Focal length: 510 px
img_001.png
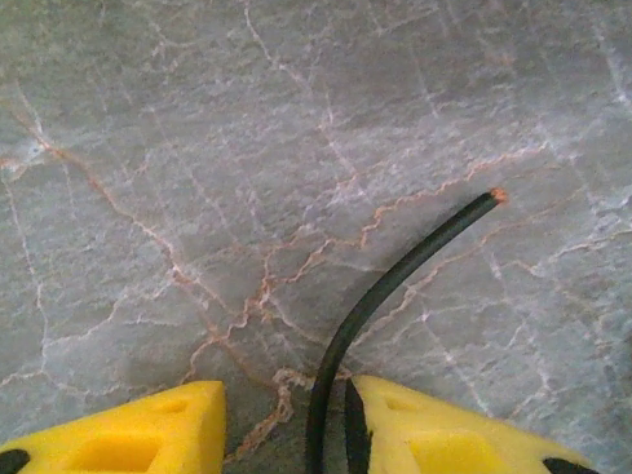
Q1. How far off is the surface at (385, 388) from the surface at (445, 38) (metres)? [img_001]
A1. About 0.068 m.

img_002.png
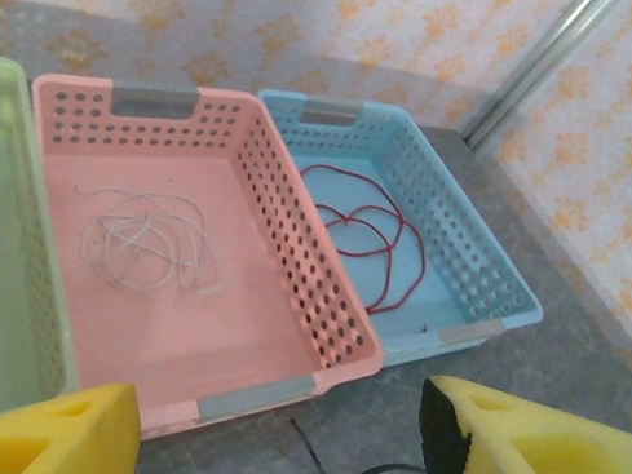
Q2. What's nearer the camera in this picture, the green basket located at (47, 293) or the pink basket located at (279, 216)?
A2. The green basket.

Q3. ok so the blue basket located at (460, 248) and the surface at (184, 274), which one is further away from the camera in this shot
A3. The blue basket located at (460, 248).

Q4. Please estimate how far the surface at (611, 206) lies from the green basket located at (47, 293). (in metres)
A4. About 0.706 m.

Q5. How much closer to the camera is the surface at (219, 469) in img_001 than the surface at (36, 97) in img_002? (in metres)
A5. 0.277 m.

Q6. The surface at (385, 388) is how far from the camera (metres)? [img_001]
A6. About 0.087 m.

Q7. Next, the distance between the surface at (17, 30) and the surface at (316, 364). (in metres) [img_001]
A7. About 0.088 m.

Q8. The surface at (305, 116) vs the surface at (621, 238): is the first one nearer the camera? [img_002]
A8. Yes.

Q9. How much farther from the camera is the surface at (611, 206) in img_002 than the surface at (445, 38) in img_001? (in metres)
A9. 0.617 m.

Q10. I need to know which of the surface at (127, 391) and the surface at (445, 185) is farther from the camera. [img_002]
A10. The surface at (445, 185).

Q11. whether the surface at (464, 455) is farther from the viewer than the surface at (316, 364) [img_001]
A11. No.

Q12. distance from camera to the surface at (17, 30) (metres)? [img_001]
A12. About 0.094 m.

